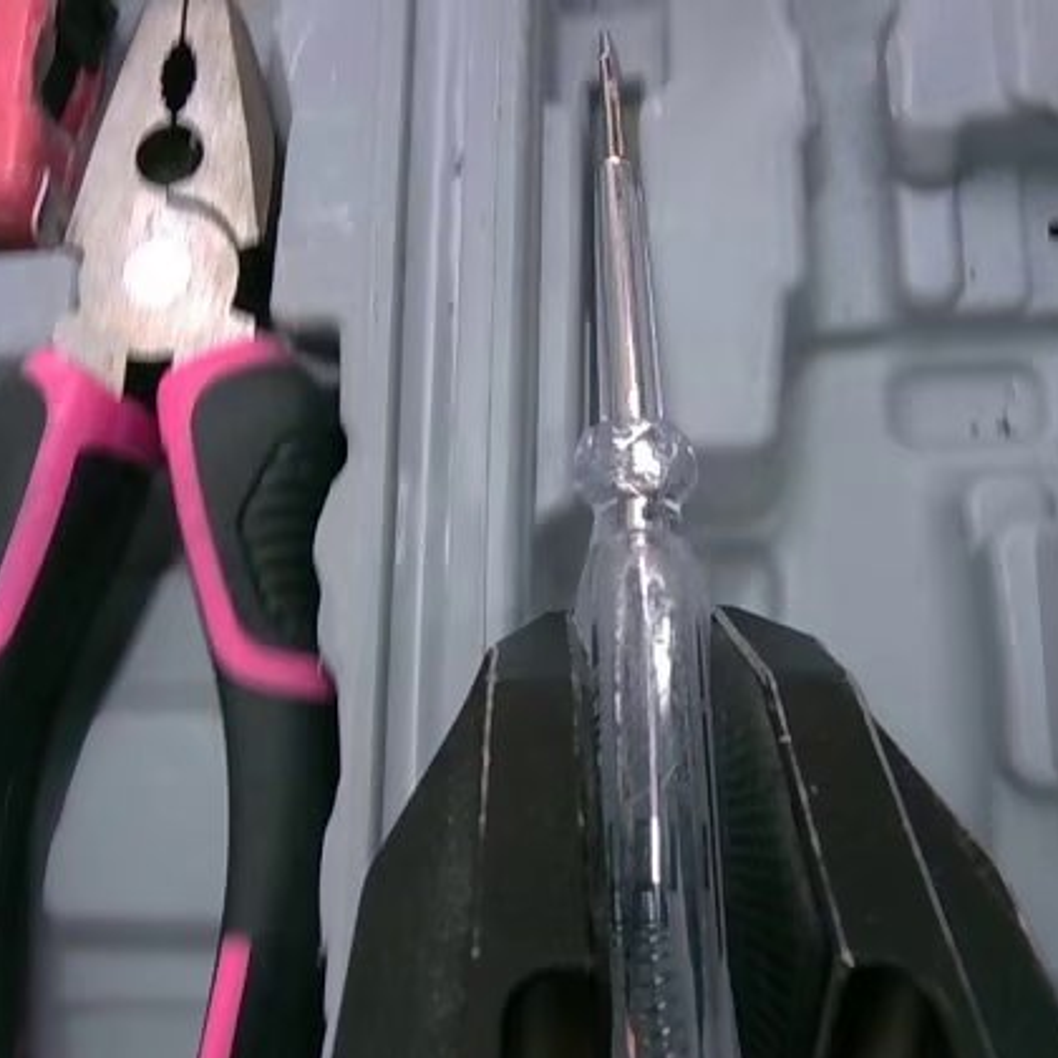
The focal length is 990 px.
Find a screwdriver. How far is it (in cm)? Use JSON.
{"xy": [643, 615], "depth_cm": 10.0}
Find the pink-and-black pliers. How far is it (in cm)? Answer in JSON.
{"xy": [240, 426], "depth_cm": 12.0}
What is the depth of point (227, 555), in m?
0.12
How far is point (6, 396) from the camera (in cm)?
12.4
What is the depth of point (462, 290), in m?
0.12
